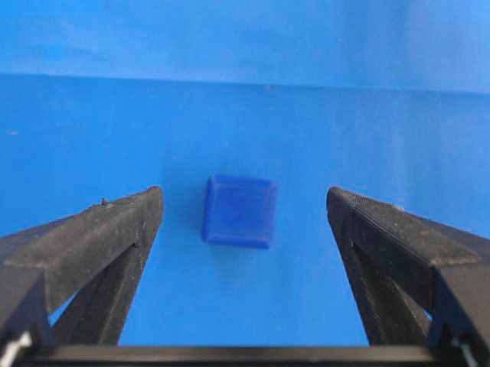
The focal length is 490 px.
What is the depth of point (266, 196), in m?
0.27
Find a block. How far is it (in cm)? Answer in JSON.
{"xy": [240, 211], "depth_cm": 26.4}
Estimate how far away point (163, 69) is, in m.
0.31
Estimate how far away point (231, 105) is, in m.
0.31
